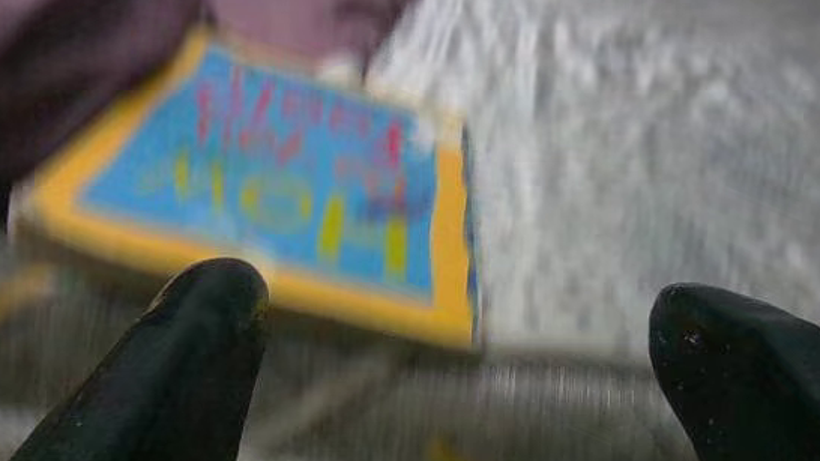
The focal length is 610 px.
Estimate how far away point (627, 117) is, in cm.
44.9
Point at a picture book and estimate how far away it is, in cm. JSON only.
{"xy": [269, 183], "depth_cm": 25.8}
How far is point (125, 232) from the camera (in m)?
0.211
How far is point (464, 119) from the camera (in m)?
0.399
